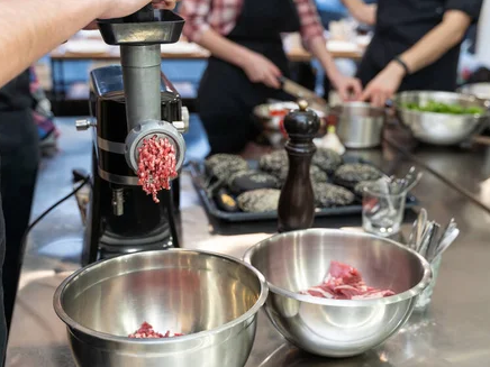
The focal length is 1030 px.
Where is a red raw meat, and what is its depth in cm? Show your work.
Location: (345, 285)
Opposite edges: (302, 291), (395, 293)
Apparent span = sqrt((395 - 302)^2 + (293 - 291)^2) = 93 px
Physical span ≈ 13.9 cm
Distance = focal length * physical span / apparent span = 1030 * 13.9 / 93 = 153.9 cm
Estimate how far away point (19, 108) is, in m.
2.473
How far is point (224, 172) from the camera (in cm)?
217.3
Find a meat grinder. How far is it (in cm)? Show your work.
Location: (121, 136)
Opposite edges: (124, 253), (144, 8)
Apparent span = sqrt((144 - 124)^2 + (253 - 8)^2) = 246 px
Physical span ≈ 35.9 cm
Distance = focal length * physical span / apparent span = 1030 * 35.9 / 246 = 150.3 cm
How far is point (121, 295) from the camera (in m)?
1.504
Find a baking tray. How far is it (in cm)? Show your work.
Location: (265, 216)
Opposite edges: (196, 189), (416, 204)
Apparent span = sqrt((416 - 196)^2 + (204 - 189)^2) = 221 px
Physical span ≈ 43.6 cm
Distance = focal length * physical span / apparent span = 1030 * 43.6 / 221 = 203.2 cm
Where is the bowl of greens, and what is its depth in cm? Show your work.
Location: (442, 116)
Opposite edges: (396, 110), (487, 120)
Apparent span = sqrt((487 - 396)^2 + (120 - 110)^2) = 92 px
Physical span ≈ 23.4 cm
Distance = focal length * physical span / apparent span = 1030 * 23.4 / 92 = 262.0 cm
